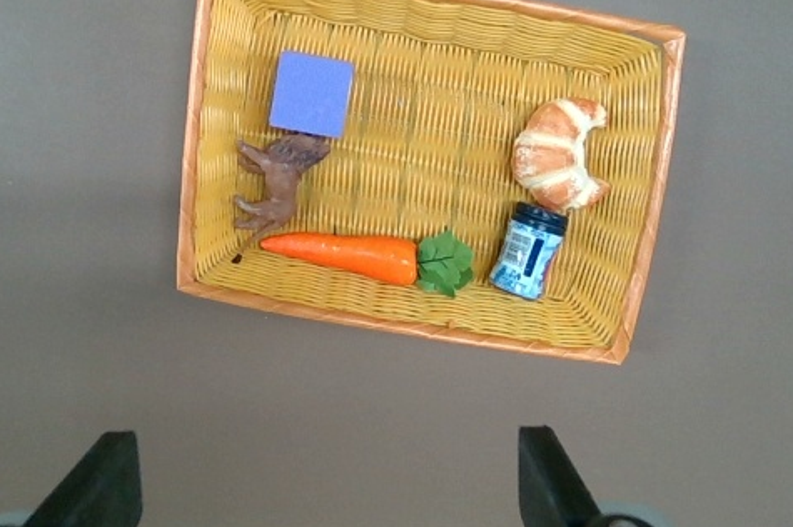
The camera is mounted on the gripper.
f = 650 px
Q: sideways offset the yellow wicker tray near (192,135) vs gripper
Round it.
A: 0.13 m to the left, more or less.
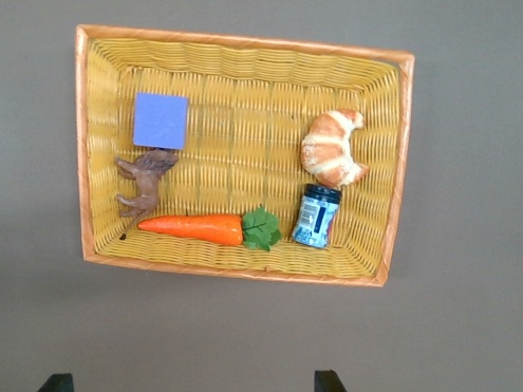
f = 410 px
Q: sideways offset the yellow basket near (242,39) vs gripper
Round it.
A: 0.04 m to the right, more or less.
